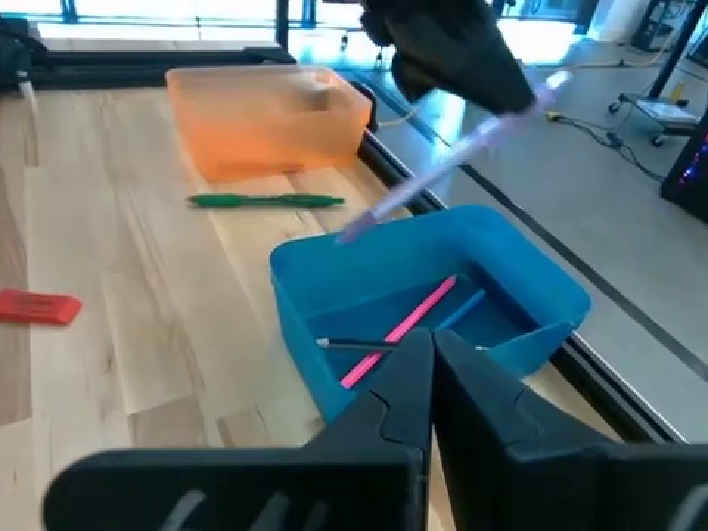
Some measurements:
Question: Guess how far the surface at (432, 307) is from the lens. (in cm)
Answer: approx. 37.2cm

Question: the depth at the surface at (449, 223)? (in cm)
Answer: approx. 36.7cm

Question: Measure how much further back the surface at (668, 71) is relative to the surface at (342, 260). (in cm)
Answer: approx. 292.5cm

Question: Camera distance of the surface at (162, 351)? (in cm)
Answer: approx. 31.4cm

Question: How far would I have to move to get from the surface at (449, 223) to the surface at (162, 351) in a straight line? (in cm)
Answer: approx. 22.1cm

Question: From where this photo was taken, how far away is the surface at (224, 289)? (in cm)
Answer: approx. 36.2cm

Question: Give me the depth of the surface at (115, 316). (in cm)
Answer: approx. 33.2cm

